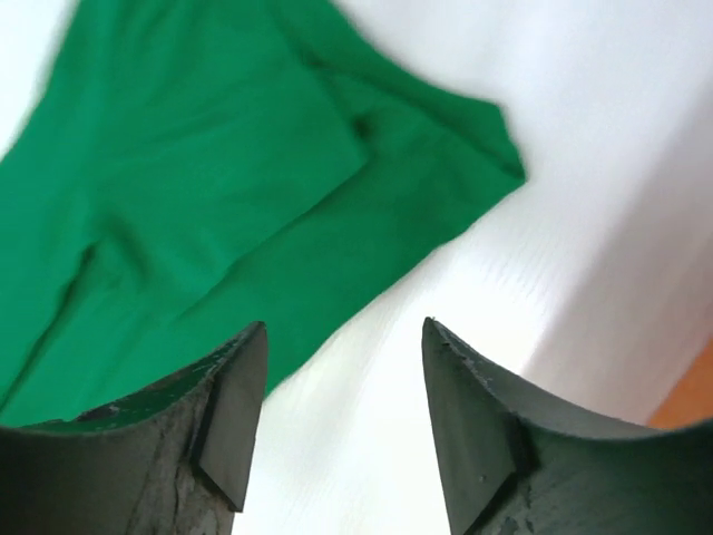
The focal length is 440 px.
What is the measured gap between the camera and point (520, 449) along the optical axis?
0.214 feet

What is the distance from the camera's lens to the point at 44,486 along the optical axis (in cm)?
4.4

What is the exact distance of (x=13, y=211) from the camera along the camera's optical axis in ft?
0.961

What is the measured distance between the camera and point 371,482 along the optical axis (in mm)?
287

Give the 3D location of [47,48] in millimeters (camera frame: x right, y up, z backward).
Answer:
(-197, 142, -275)

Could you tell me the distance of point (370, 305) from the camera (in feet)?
0.878

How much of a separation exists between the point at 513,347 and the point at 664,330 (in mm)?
83

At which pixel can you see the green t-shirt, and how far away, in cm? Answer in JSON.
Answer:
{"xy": [223, 190], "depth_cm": 26.6}

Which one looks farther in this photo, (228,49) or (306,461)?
(306,461)

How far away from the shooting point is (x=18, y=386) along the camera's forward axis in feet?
1.032

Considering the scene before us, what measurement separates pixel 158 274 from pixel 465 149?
204mm

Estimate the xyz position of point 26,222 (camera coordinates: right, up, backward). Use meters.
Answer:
(-0.224, 0.033, -0.292)

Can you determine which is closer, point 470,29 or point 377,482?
point 470,29

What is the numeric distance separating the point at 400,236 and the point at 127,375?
0.211m

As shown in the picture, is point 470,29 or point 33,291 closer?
point 470,29

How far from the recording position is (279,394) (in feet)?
0.942

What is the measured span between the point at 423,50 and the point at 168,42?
151 mm

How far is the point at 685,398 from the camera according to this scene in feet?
0.782
